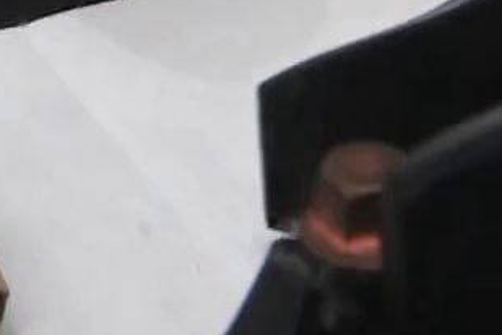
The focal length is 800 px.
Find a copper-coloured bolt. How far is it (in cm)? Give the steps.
Location: (340, 228)
Edges: (336, 264), (362, 142)
Span in pixels = sqrt((362 - 336)^2 + (264 - 142)^2) = 125 px
Real span ≈ 1.6 cm
Depth = focal length * real span / span in pixels = 800 * 1.6 / 125 = 10.2 cm
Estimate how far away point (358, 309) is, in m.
0.096
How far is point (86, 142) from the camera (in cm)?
44.2
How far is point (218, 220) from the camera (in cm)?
43.4
